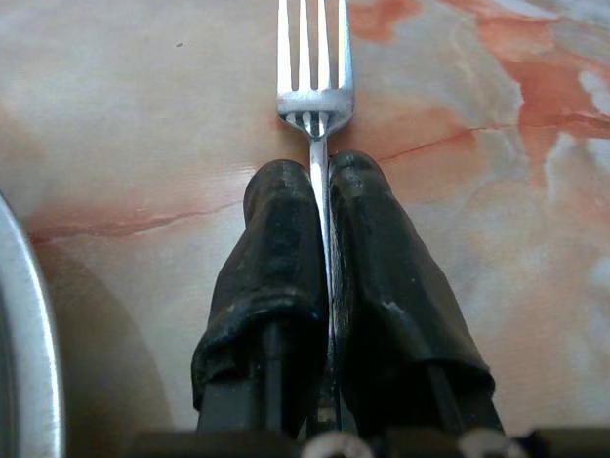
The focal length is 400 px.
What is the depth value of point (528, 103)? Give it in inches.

5.6

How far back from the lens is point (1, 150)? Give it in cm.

11.3

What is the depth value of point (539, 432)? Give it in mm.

54

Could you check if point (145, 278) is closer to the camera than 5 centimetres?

Nope.

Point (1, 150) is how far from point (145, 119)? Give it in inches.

1.6

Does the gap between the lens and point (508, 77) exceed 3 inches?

Yep.

